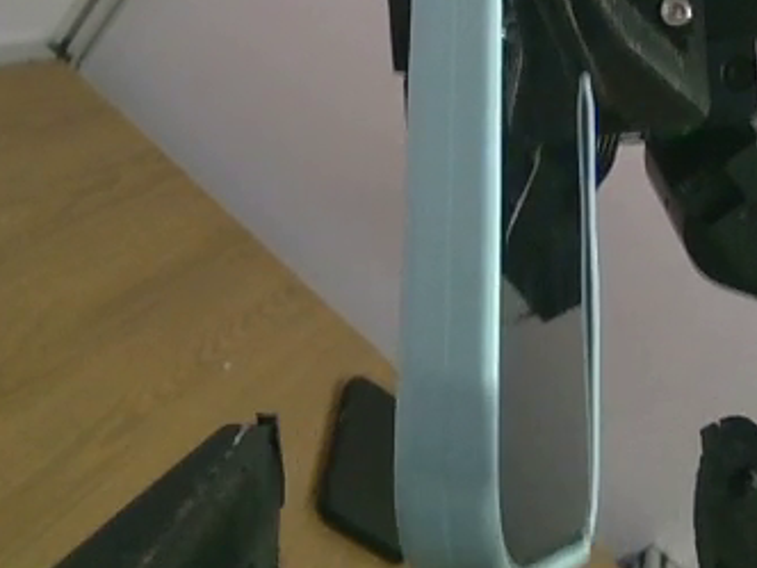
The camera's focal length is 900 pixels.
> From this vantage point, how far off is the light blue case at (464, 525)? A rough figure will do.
10 cm
